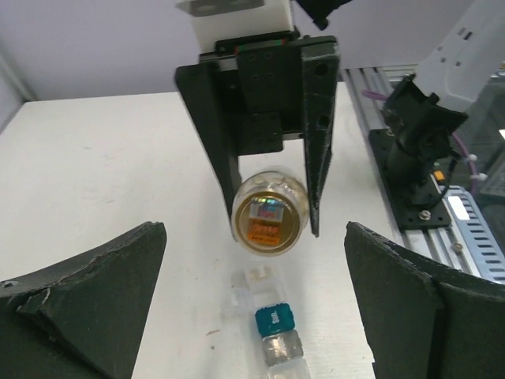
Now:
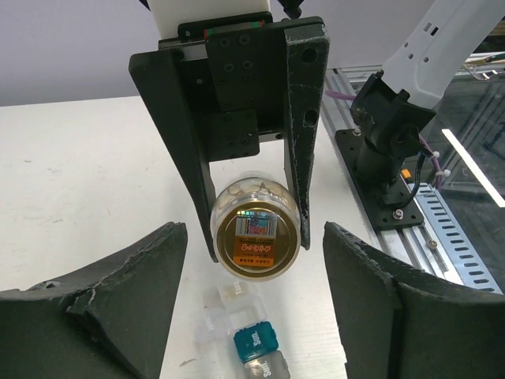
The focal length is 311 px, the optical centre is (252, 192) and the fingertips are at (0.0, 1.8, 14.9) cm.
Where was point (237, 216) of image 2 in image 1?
[251, 202]
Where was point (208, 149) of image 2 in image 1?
[239, 145]
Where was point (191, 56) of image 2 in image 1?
[224, 67]
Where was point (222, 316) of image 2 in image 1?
[245, 295]
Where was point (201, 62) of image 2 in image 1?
[233, 72]
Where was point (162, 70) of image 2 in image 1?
[199, 80]
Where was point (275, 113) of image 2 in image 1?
[297, 116]
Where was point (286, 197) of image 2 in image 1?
[298, 189]
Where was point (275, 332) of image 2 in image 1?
[293, 313]
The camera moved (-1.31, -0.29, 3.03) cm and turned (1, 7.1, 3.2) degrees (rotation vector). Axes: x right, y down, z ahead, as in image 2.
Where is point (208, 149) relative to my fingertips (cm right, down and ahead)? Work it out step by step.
Same point in image 1: (239, 145)
Lens distortion: small, but the shift is too small to rely on once the turn is undone
Depth by eye ≈ 21.9 cm
Right of the camera = (x - centre x) · depth / focal length = (208 - 252) · 21.9 / 311 = -3.1 cm
Down from the camera = (y - centre y) · depth / focal length = (149 - 192) · 21.9 / 311 = -3.0 cm
From the fingertips = (right, down, depth) - fingertips = (-3.1, -3.0, 21.9) - (0.0, 1.8, 14.9) = (-3.1, -4.8, 7.0) cm
If I closed now, would that point be between the fingertips? no
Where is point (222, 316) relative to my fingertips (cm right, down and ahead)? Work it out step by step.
Same point in image 1: (245, 295)
Lens distortion: small
Without the rotation = (245, 295) rotated by (-1, -7.1, -3.2) degrees = (212, 303)
Disparity in y = 303 - 316 = -13 px
Pixels from centre = 303 - 192 = 111 px
Depth = (focal length · move down - pixels from centre · move ahead) / disparity = (311 · (-0.29) - 111 · 3.03) / (-13) = (-90.19 - 336.33) / (-13) = -426.52 / (-13) = 32.8 cm
Right of the camera = (x - centre x) · depth / focal length = (222 - 252) · 32.8 / 311 = -3.2 cm
Down from the camera = (y - centre y) · depth / focal length = (316 - 192) · 32.8 / 311 = 13.1 cm
From the fingertips = (right, down, depth) - fingertips = (-3.2, 13.1, 32.8) - (0.0, 1.8, 14.9) = (-3.2, 11.3, 17.9) cm
If I closed now, would that point be between the fingertips? no
